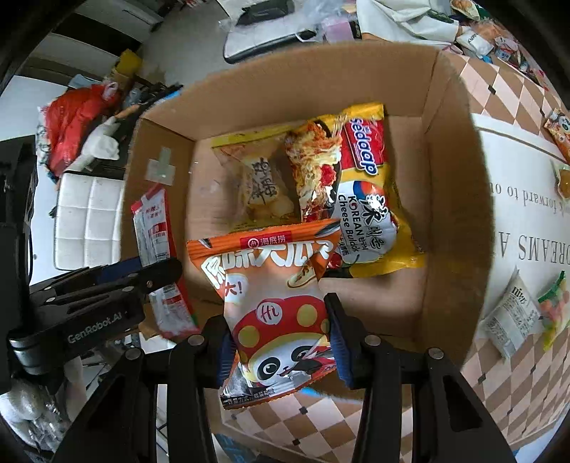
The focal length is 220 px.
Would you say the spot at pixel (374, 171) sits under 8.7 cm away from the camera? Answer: No
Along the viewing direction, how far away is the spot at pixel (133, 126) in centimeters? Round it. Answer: I'd say 117 cm.
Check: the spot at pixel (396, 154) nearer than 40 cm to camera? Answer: Yes
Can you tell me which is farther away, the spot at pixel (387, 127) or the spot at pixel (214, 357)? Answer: The spot at pixel (387, 127) is more distant.
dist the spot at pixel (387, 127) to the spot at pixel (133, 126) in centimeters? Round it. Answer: My estimate is 172 cm.
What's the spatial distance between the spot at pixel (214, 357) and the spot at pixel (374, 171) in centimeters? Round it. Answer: Straight line: 17 cm.
